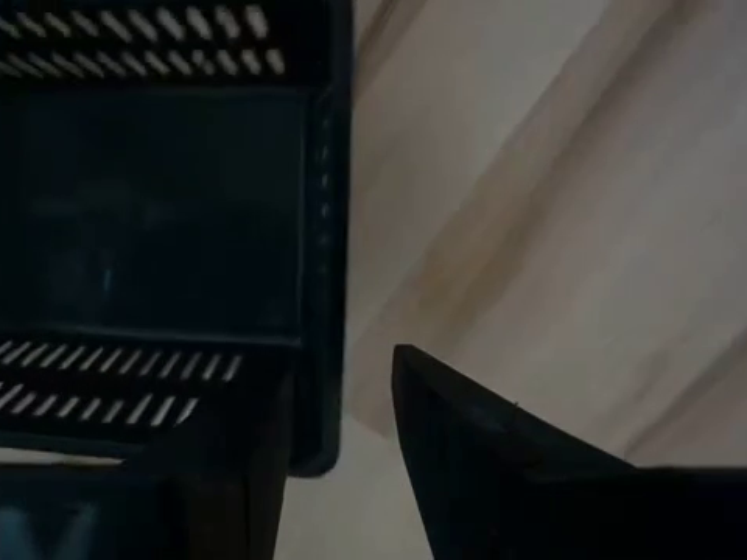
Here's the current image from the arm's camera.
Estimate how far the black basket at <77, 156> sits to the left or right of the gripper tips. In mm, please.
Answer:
left: 88 millimeters
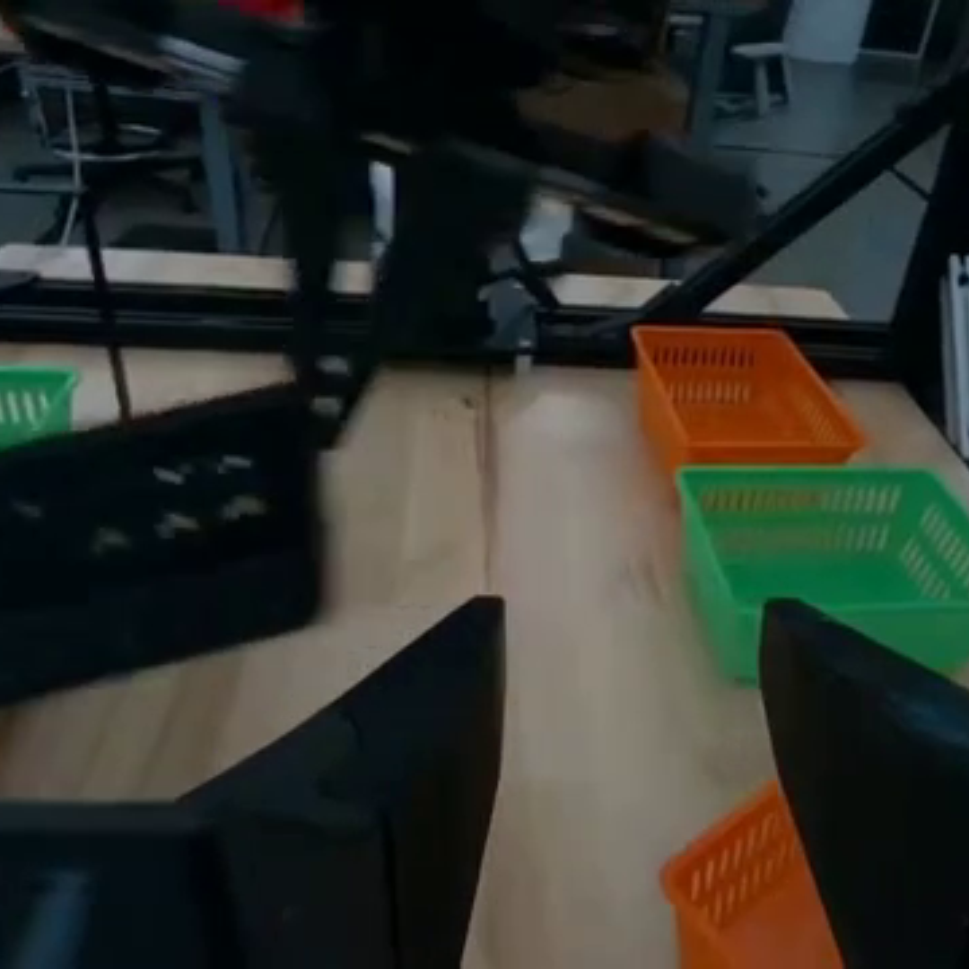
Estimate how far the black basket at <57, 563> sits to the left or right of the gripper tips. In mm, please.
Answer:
left: 107 millimeters
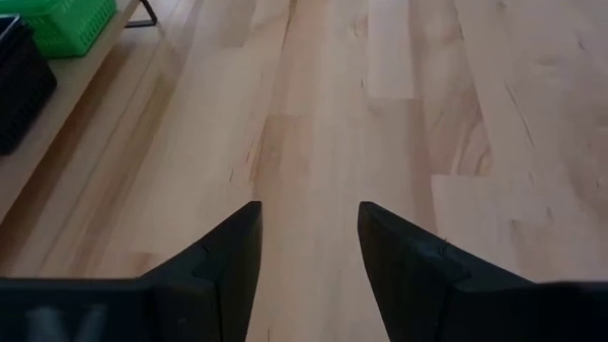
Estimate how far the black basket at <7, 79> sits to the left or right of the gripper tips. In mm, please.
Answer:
left: 235 millimeters
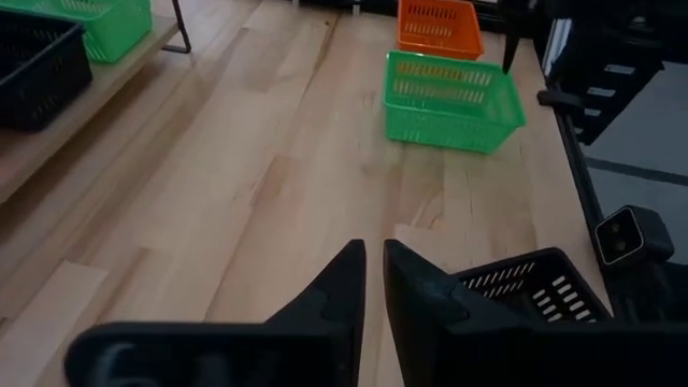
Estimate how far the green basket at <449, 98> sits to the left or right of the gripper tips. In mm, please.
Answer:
right: 126 millimeters
